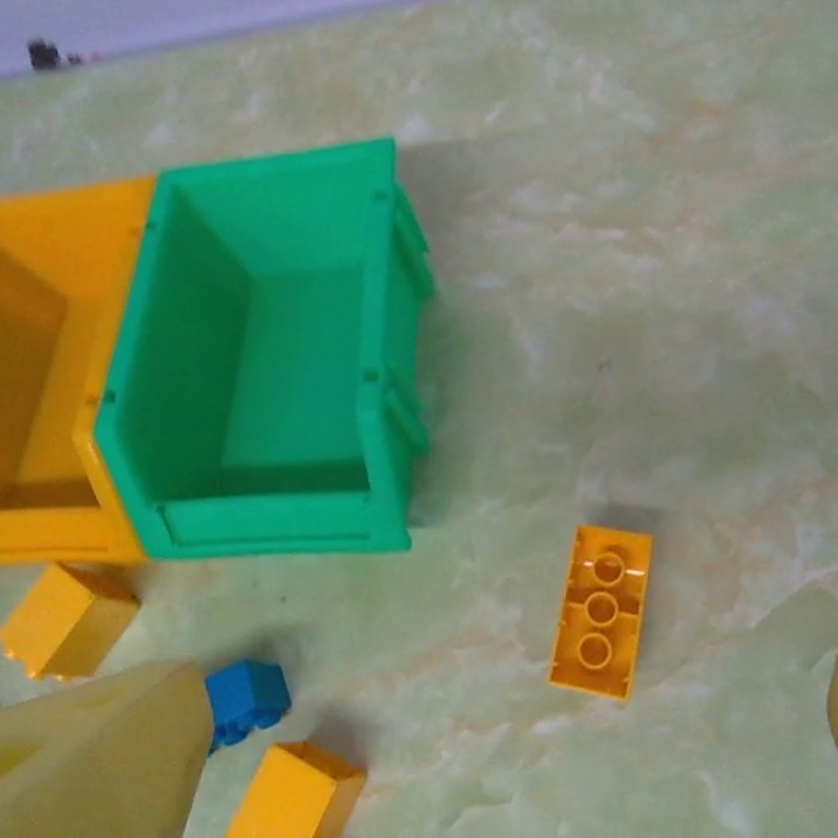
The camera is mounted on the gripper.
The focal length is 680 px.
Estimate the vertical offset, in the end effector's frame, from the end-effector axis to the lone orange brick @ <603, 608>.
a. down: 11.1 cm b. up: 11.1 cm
a
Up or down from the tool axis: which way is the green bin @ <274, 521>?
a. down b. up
a
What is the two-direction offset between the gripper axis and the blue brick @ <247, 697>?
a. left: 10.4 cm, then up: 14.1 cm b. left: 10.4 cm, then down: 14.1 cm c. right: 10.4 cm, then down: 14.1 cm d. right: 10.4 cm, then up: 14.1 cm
b
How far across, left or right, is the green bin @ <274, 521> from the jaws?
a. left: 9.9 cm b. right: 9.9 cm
a
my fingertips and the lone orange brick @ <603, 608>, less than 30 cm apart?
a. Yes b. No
a
